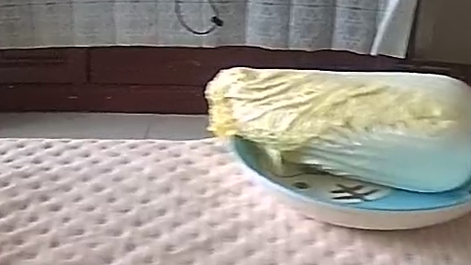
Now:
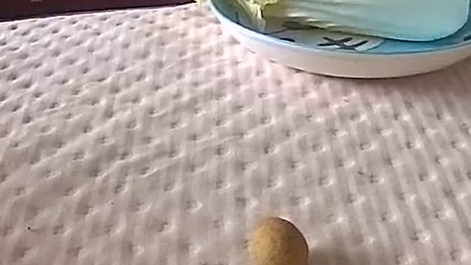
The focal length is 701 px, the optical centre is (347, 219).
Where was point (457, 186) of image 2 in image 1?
out of view
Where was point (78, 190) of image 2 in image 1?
out of view
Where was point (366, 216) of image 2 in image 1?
out of view
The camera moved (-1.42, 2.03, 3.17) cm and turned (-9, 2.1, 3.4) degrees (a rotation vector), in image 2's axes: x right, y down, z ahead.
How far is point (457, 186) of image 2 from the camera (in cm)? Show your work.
Match in image 1: out of view, so can't triangulate
Estimated depth ≈ 34.1 cm
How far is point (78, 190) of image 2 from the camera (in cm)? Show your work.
Match in image 1: out of view, so can't triangulate
Estimated depth ≈ 31.9 cm
